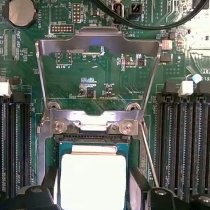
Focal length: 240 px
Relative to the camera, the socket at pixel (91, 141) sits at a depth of 160 millimetres.
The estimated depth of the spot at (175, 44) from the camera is 172 millimetres.
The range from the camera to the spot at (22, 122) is 161 millimetres.
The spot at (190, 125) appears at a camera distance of 170 millimetres.
